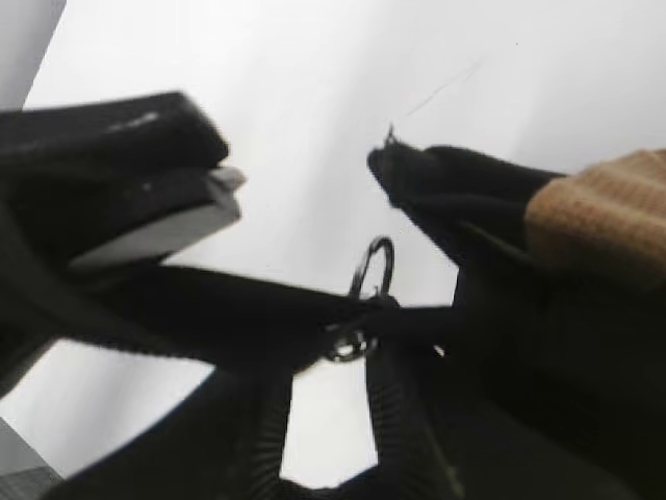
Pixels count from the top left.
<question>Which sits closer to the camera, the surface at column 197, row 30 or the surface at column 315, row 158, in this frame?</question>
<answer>The surface at column 315, row 158.</answer>
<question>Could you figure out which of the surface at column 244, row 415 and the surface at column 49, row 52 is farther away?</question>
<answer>The surface at column 49, row 52.</answer>
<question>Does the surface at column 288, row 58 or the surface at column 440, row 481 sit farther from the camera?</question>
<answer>The surface at column 288, row 58.</answer>
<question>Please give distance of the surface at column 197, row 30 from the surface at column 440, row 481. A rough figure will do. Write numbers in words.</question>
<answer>Forty-one centimetres.</answer>
